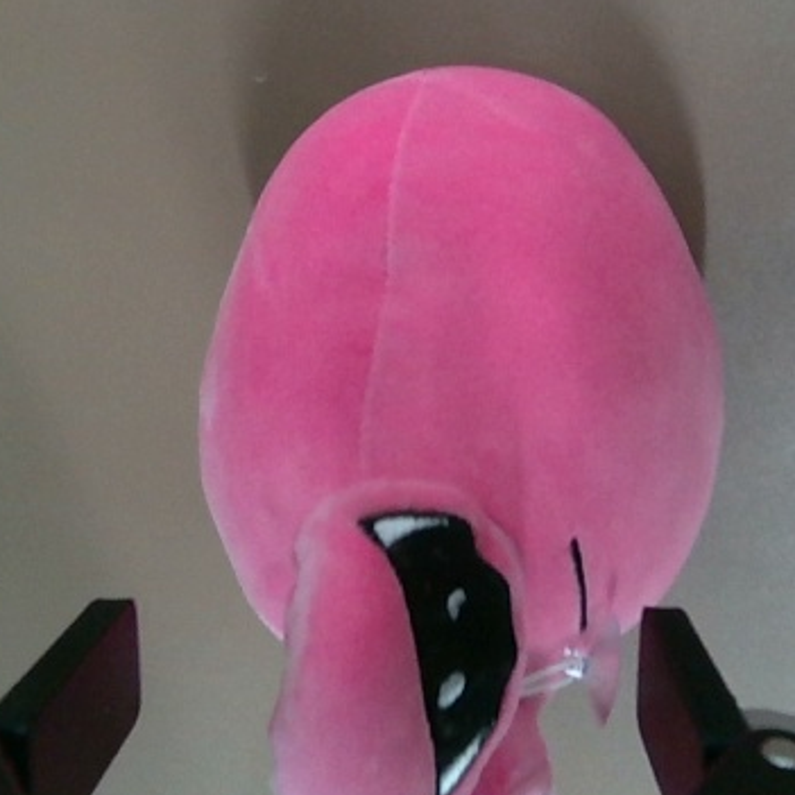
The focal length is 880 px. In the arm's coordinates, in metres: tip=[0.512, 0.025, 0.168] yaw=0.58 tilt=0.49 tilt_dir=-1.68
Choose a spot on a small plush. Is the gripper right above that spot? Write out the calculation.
Small plush: pixel (465, 388)
Going straight down, the gripper lands at: (388, 663)
Offset right in the picture ≈ 0.003 m
Offset up in the picture ≈ 0.040 m
Picture right, in the arm's axes = (cos(yaw), sin(yaw)) = (cos(0.58), sin(0.58)) = (0.836, 0.548)
Picture up, in the arm's axes = (-sin(yaw), cos(yaw)) = (-0.548, 0.836)
Move = offset right · picture right + offset up · picture up = 0.003 · (0.836, 0.548) + 0.040 · (-0.548, 0.836) = (-0.019, 0.035) m
New position = tip + move = (0.512, 0.025) + (-0.019, 0.035) = (0.493, 0.060) m
Distance to move = √((-0.019)² + 0.035²) = 0.040 m
Lined up (within 0.02 m)? 0.040 ≥ 0.02, so no
